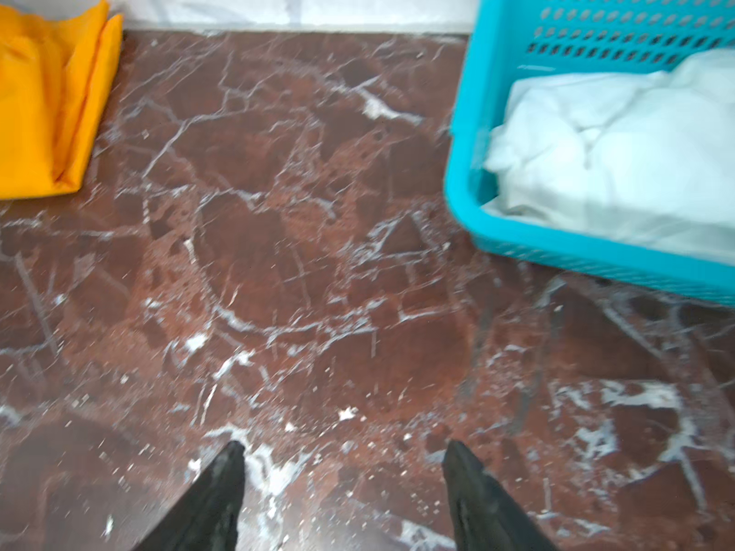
Estimate the distance between the camera and the spot at pixel (704, 187).
257 mm
Which of these two is further from the camera: the spot at pixel (428, 367), the spot at pixel (260, 42)?
The spot at pixel (260, 42)
Would you say the spot at pixel (23, 391) is behind the spot at pixel (531, 477), depth-wise, from the camera's view? True or false?
True
Give me the range from the camera to the spot at pixel (253, 44).
383 mm
